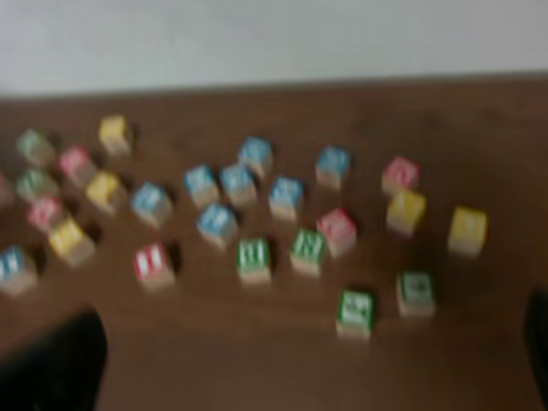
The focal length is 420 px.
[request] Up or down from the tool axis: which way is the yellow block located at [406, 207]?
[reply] In the gripper frame, the vertical direction toward the yellow block located at [406, 207] is down.
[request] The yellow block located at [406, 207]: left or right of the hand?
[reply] The yellow block located at [406, 207] is positioned to the gripper's right.
